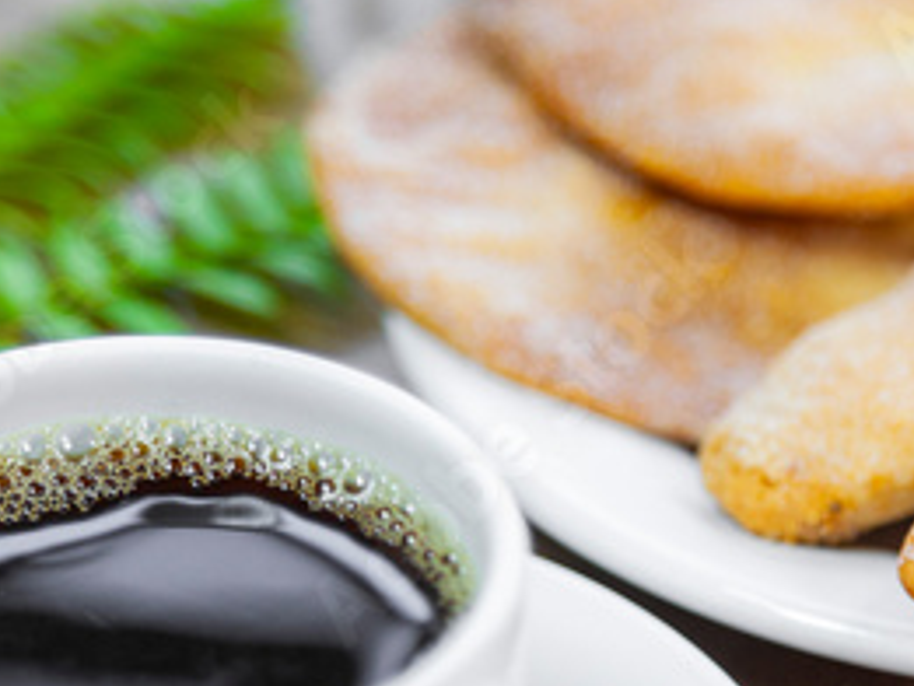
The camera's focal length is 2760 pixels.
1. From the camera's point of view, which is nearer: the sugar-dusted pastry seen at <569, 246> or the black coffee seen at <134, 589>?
The black coffee
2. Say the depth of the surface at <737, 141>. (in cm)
43.6 cm
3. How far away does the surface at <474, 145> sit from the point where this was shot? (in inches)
18.3 in
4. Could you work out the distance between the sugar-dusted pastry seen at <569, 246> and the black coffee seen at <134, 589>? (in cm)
16.4 cm
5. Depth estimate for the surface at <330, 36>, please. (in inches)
22.2 in
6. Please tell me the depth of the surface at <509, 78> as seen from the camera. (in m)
0.484 m
